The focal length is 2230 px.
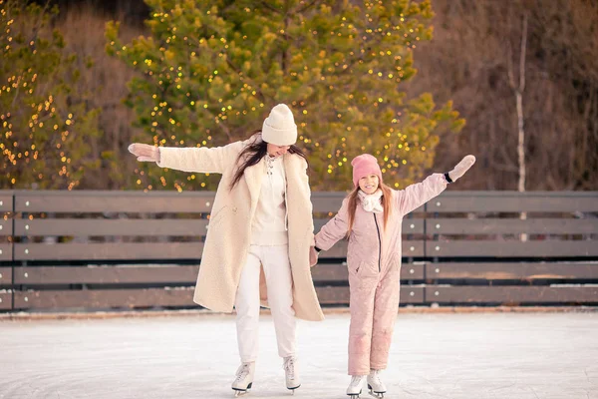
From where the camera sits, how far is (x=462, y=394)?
13.3 meters

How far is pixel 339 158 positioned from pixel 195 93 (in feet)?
6.95

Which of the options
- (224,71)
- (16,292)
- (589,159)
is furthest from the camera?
(589,159)

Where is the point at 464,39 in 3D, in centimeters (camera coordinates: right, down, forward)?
(448, -431, 6005)

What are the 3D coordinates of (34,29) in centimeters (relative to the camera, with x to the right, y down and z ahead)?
(-373, -239, 3134)

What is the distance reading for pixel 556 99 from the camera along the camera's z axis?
58146 mm

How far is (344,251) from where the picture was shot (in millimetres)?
23003

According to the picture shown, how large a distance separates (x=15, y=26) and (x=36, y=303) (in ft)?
34.9

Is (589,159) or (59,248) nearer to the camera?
(59,248)

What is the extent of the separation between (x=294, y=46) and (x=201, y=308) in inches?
347

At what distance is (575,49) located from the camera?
2157 inches

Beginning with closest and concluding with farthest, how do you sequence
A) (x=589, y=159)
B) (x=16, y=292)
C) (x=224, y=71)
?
(x=16, y=292)
(x=224, y=71)
(x=589, y=159)

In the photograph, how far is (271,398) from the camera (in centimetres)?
1303

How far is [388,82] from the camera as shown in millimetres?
30755

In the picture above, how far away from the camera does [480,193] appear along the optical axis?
2333 centimetres

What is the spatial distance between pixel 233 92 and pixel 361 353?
54.5 feet

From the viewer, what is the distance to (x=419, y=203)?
1332 cm

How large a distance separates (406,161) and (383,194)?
17044 millimetres

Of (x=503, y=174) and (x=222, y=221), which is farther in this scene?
(x=503, y=174)

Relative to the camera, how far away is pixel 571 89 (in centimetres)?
5733

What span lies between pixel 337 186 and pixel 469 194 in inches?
272

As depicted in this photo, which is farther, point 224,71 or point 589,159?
point 589,159

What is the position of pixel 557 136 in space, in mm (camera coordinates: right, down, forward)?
(6787, -1661, 58426)
